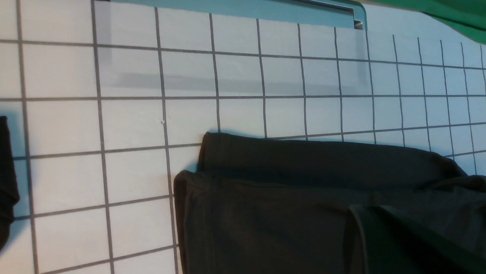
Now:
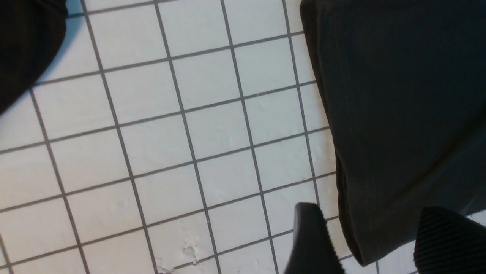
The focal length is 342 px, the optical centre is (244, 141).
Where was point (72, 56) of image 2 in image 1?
[5, 261]
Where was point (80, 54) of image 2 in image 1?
[14, 259]
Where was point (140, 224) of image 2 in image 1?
out of view
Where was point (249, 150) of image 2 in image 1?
out of view
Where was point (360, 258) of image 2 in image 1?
out of view
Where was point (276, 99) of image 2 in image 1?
out of view
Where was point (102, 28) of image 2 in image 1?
[44, 232]
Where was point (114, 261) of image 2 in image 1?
out of view
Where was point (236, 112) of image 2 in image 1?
out of view
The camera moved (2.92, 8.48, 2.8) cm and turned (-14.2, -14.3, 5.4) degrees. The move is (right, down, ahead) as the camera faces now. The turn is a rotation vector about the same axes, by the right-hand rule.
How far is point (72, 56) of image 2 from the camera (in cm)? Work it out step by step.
Match in image 1: (5, 261)
Lens distortion: small
With the camera's turn undone = (5, 261) rotated by (14.2, 14.3, -5.4) degrees = (130, 177)
Disparity in y = 177 - 56 = 121 px
Pixels from centre = 177 - 141 = 36 px
Depth = (focal length · move down - pixels from centre · move ahead) / disparity = (342 · 8.48 - 36 · 2.8) / 121 = (2900.16 - 100.8) / 121 = 2799.36 / 121 = 23.1 cm
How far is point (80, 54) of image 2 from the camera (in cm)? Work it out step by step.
Match in image 1: (14, 259)
Lens distortion: small
With the camera's turn undone = (14, 259) rotated by (14.2, 14.3, -5.4) degrees = (137, 176)
Disparity in y = 176 - 54 = 122 px
Pixels from centre = 176 - 141 = 35 px
Depth = (focal length · move down - pixels from centre · move ahead) / disparity = (342 · 8.48 - 35 · 2.8) / 122 = (2900.16 - 98) / 122 = 2802.16 / 122 = 23.0 cm
